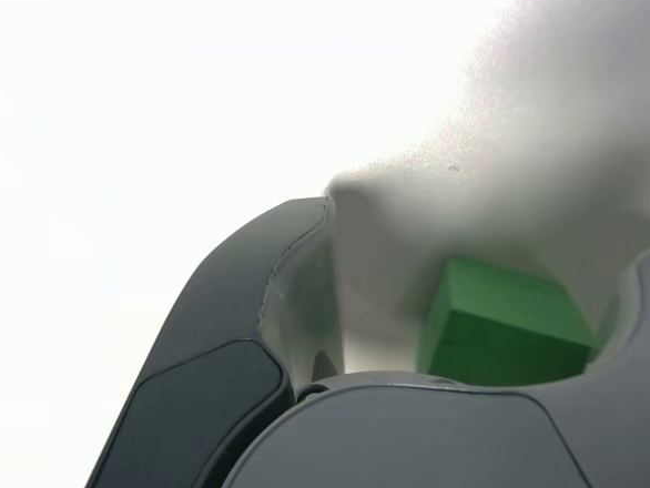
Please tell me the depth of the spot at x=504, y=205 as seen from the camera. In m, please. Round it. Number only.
0.14
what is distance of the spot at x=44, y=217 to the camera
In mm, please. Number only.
188
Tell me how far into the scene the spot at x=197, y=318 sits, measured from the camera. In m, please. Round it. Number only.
0.08
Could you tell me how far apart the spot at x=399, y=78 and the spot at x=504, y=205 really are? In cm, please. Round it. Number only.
5
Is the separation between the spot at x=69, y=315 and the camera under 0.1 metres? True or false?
false
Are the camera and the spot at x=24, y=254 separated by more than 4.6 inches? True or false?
true
